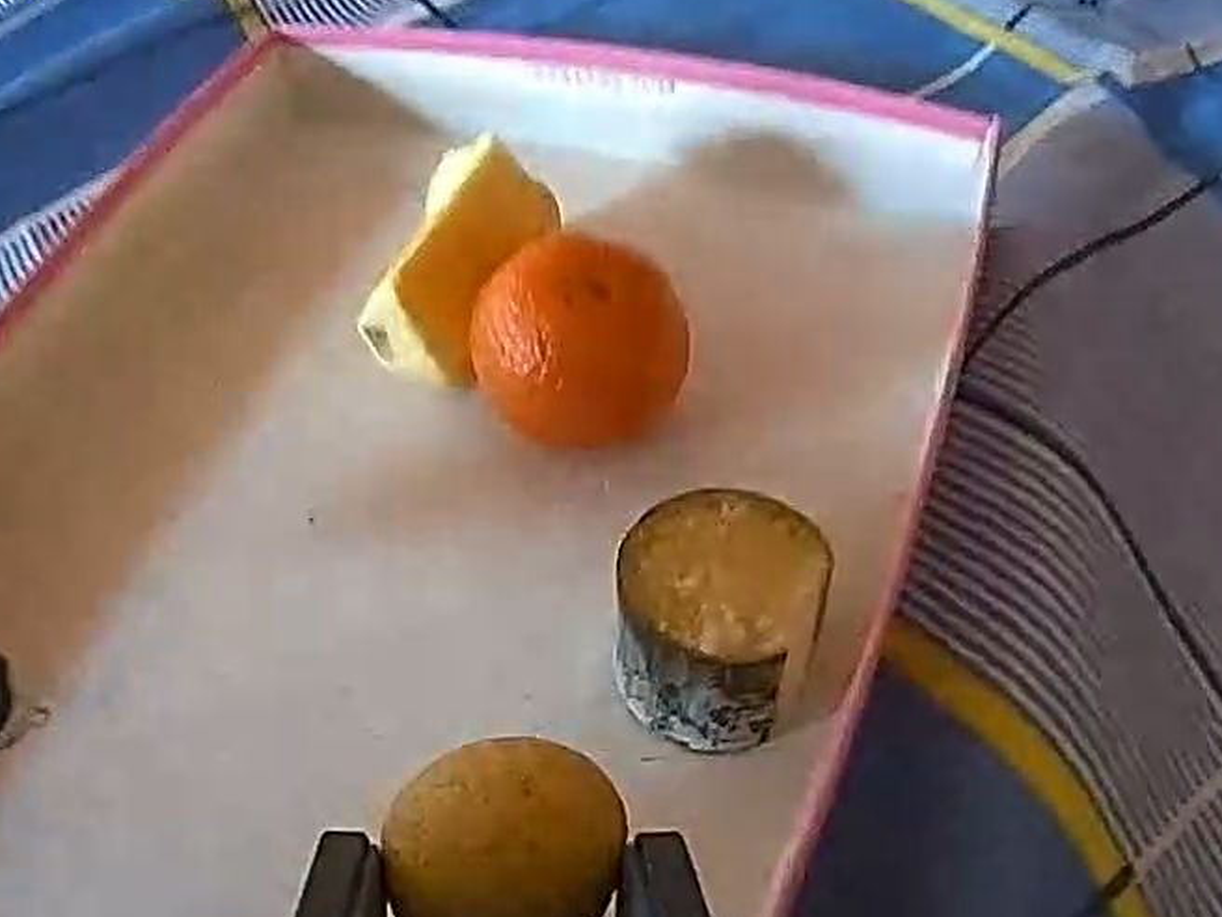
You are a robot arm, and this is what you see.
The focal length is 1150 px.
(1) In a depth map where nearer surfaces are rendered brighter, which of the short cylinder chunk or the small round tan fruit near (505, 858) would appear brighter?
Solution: the small round tan fruit
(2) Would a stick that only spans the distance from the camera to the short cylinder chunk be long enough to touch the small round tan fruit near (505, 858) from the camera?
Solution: yes
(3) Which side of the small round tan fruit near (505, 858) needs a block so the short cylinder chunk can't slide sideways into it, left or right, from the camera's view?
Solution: right
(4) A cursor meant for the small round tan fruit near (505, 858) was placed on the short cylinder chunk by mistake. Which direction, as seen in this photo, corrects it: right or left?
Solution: left
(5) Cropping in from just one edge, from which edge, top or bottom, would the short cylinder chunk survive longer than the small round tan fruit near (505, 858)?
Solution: bottom
